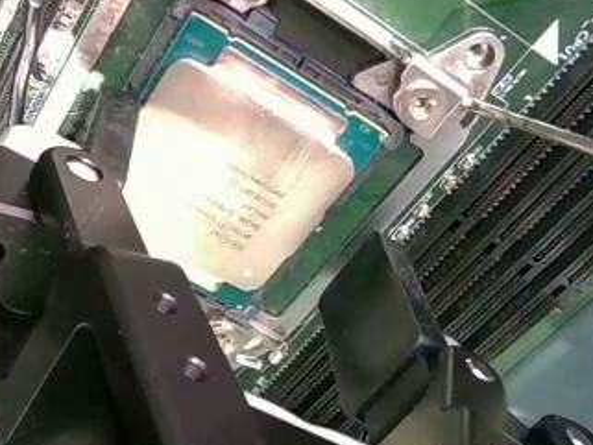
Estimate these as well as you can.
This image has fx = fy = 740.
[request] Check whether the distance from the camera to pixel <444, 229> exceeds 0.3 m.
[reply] No.
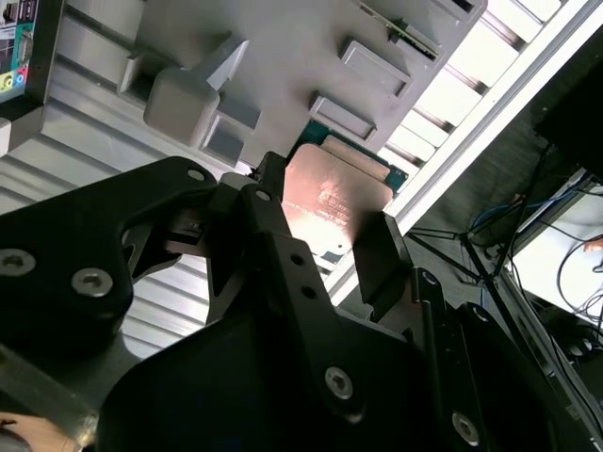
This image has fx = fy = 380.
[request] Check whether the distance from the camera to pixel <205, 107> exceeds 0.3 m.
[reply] No.
